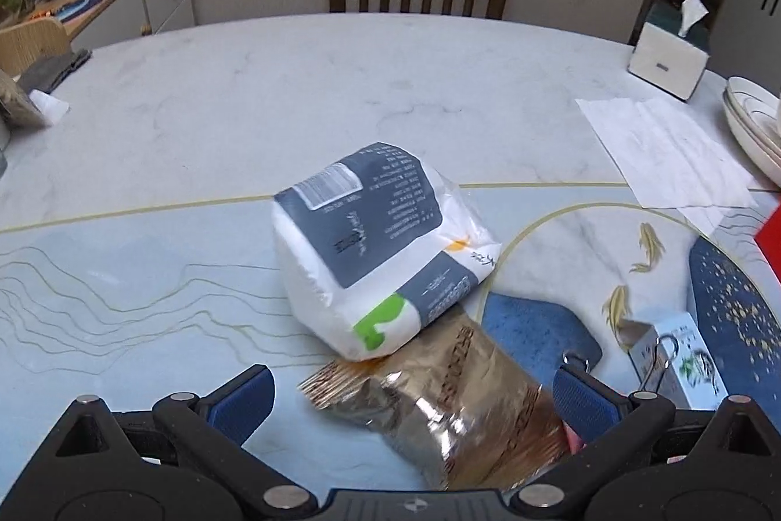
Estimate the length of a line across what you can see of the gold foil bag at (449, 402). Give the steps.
True size: about 6.3 cm
Edge pixels: (400, 455), (500, 348)
Size in pixels = sqrt((500 - 400)^2 + (455 - 348)^2) = 146 px
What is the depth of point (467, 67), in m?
0.390
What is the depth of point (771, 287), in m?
0.265
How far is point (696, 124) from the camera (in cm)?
39.1
